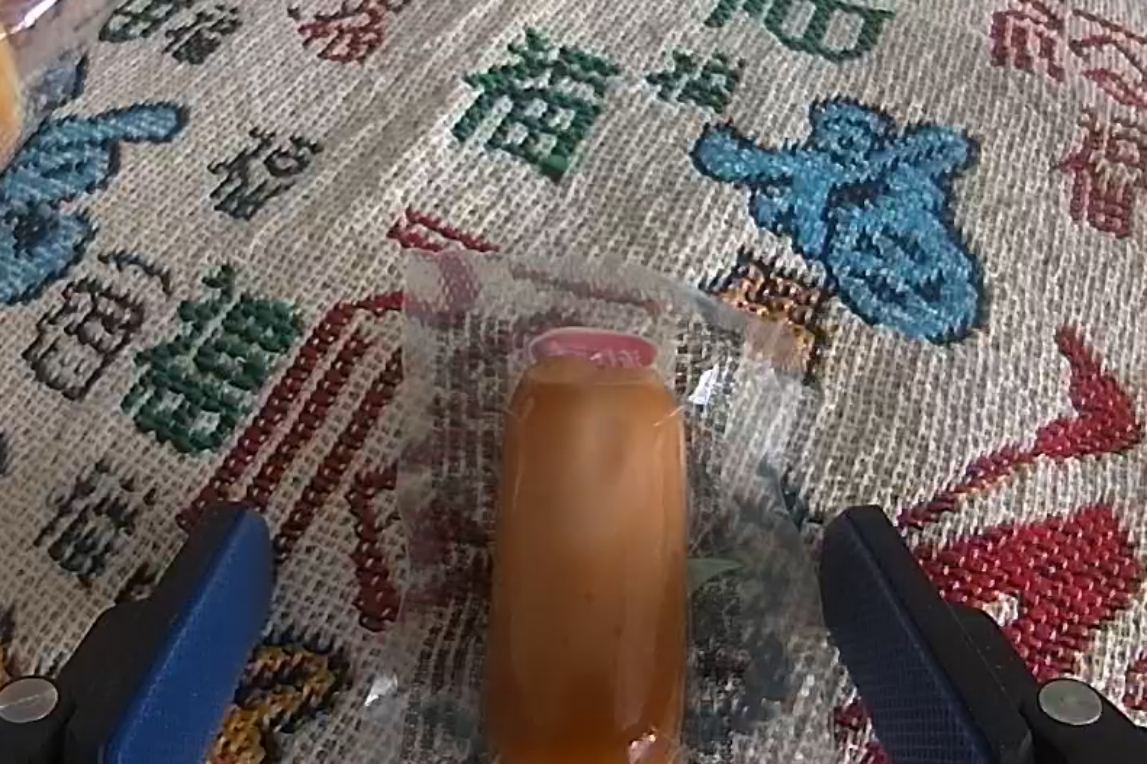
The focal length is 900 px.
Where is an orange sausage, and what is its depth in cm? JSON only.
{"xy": [585, 670], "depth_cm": 9.1}
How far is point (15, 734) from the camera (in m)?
0.064
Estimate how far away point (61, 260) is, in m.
0.151
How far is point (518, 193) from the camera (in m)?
0.161
